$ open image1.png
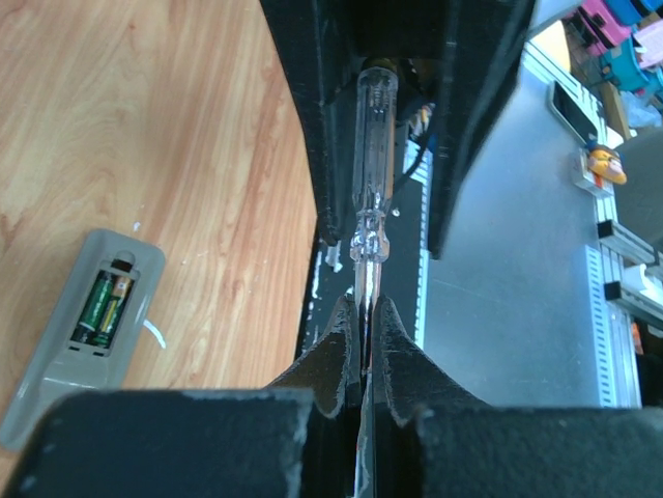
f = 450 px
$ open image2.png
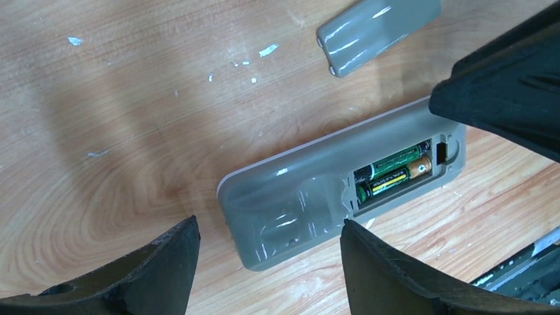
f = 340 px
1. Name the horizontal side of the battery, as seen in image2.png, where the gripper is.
left
